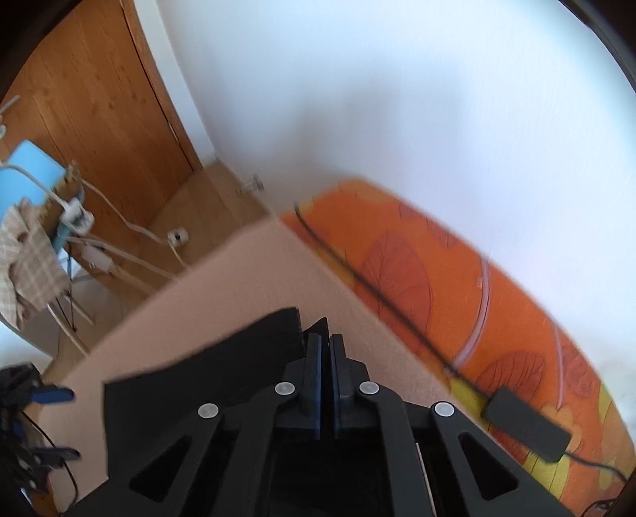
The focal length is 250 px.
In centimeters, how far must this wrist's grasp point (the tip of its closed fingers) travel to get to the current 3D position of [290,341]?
2.2

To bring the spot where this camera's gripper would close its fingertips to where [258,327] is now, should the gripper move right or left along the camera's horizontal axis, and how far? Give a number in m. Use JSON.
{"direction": "left", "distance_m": 0.041}

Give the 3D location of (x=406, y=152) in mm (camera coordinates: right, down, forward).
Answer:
(64, -94, 162)

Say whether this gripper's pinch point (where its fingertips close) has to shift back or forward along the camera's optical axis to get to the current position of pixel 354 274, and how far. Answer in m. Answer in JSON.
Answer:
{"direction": "forward", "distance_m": 0.035}

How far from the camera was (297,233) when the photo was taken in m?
0.197

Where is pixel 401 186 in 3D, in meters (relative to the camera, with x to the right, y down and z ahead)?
(0.068, -0.076, 0.192)

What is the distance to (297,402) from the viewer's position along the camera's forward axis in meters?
0.073

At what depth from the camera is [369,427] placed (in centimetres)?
6.4

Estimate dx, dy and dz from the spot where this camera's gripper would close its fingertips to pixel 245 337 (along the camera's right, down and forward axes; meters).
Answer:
(-0.050, 0.003, 0.018)

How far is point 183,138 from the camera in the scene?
0.948 metres

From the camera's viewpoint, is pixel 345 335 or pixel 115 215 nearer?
pixel 345 335

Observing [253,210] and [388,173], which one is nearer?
[388,173]

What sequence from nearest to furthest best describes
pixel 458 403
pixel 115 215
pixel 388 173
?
pixel 458 403 < pixel 388 173 < pixel 115 215

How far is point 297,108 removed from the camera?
24.6 centimetres

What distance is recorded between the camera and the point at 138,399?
126 mm

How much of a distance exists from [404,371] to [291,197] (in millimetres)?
429

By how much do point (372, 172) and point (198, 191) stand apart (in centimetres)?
102.3

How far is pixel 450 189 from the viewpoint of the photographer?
0.483 feet

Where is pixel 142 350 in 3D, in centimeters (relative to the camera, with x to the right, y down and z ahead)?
(-14.8, 6.1, 15.4)

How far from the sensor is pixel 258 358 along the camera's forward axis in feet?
0.449

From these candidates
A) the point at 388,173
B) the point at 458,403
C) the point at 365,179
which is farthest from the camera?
the point at 365,179

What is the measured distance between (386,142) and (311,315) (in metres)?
0.147

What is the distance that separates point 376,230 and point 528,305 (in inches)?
5.18

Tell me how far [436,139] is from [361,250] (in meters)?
0.097

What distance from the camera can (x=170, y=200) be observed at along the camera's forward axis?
3.280ft

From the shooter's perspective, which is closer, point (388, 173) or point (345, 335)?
point (345, 335)

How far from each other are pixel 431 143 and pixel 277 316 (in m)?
0.154
